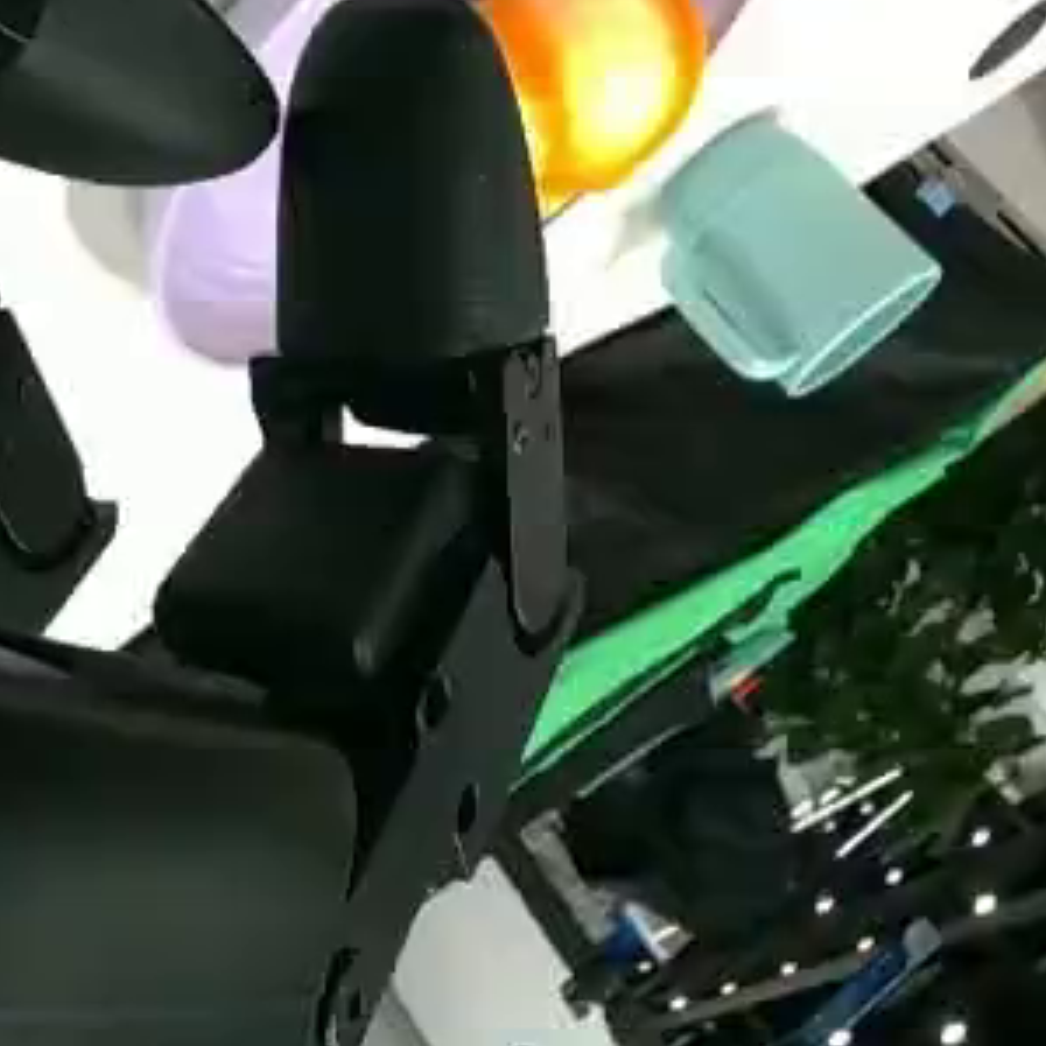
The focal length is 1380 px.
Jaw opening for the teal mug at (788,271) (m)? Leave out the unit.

0.110

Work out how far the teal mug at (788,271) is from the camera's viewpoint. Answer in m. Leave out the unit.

0.534

